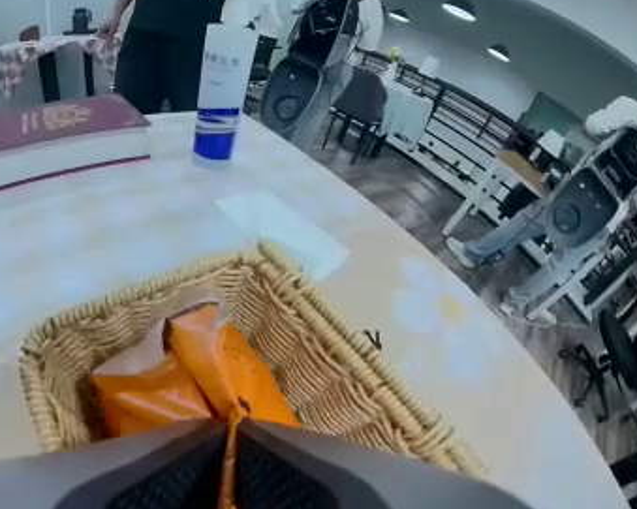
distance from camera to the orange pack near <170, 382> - 106 mm
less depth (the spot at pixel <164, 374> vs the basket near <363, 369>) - the spot at pixel <164, 374>
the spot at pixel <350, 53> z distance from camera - 1522 mm
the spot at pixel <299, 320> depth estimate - 144 mm
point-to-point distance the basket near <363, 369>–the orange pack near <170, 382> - 90 mm
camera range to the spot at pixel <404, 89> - 2522 mm
